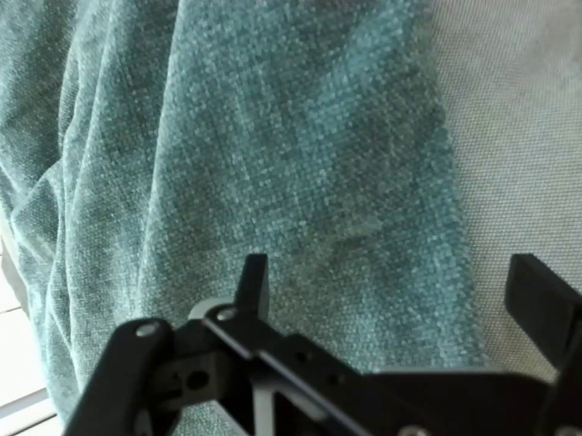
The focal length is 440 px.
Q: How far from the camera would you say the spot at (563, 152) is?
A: Approx. 17.3 cm.
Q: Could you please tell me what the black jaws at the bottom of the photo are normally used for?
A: Gripping and holding objects
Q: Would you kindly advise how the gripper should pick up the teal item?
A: Pinch a fold and lift gently
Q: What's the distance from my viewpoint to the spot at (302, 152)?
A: Approx. 17.4 cm.
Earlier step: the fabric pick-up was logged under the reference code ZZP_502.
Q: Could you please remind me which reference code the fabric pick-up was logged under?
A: ZZP_502
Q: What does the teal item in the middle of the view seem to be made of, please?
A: It seems to be made of a soft woven fabric.
